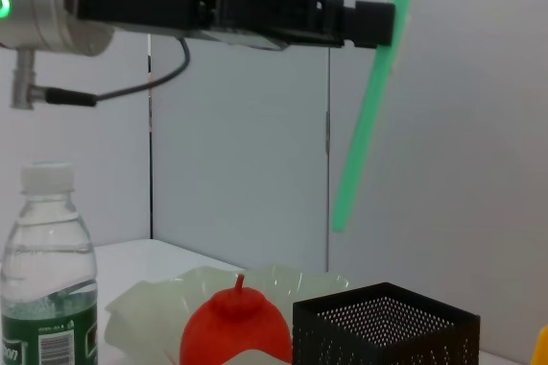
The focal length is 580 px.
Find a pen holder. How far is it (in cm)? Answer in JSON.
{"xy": [380, 324], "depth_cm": 35.2}
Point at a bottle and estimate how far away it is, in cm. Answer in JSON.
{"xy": [48, 276], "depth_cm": 37.2}
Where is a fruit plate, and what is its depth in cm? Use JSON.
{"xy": [150, 316], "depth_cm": 49.6}
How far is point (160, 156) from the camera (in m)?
0.923
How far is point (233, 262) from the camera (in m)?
0.797
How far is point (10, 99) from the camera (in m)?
0.801
